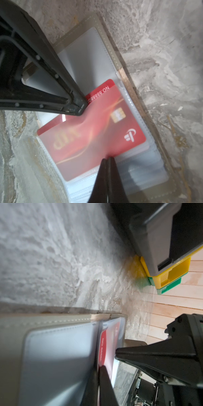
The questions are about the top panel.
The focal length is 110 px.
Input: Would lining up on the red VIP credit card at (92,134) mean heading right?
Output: no
